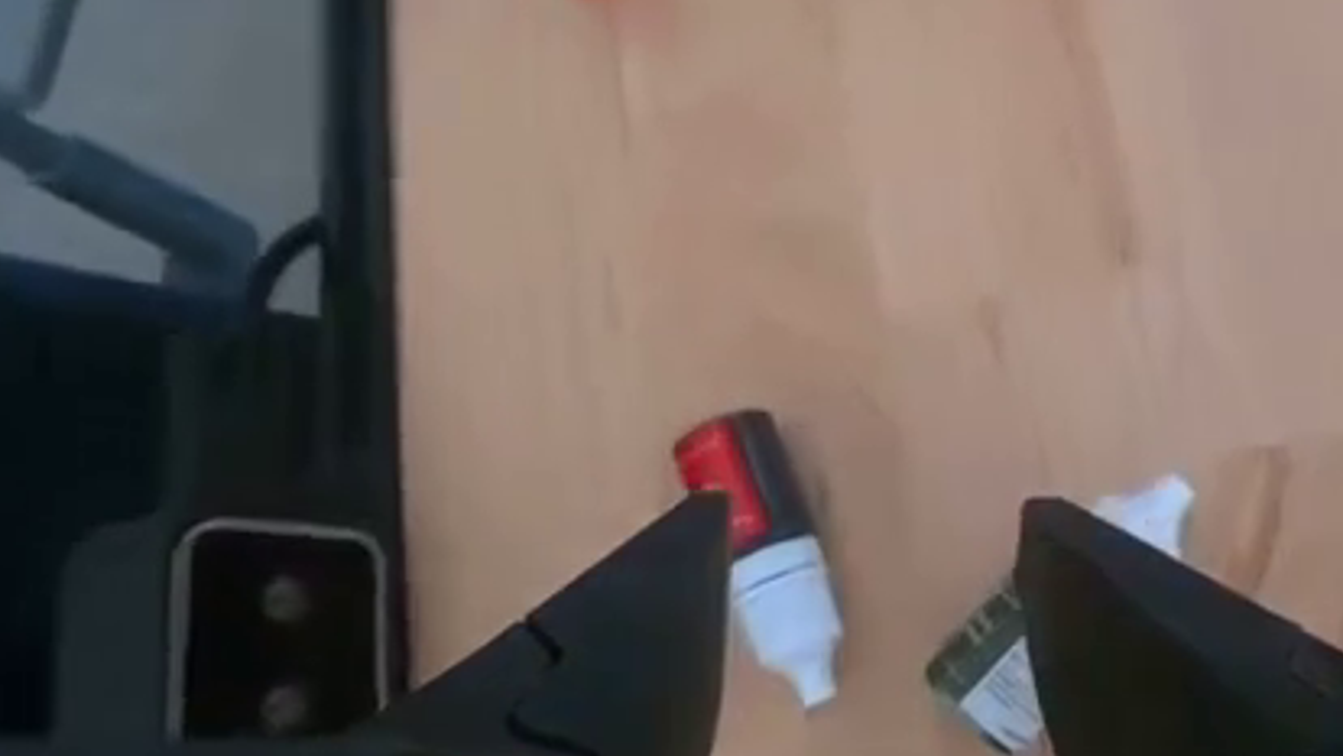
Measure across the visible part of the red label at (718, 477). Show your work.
True size ~ 2.1 cm
Opposite edges: (695, 430), (750, 540)
Size in the image = sqrt((750 - 695)**2 + (540 - 430)**2) = 123 px
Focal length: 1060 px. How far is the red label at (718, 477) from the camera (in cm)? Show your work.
Distance = focal length * true size / size in the image = 1060 * 2.1 / 123 = 18.1 cm
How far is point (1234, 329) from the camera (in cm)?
17.0
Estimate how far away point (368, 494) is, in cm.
21.3
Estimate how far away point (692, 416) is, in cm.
19.8
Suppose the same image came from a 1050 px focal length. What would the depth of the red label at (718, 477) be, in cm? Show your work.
Distance = focal length * true size / size in the image = 1050 * 2.1 / 123 = 17.9 cm
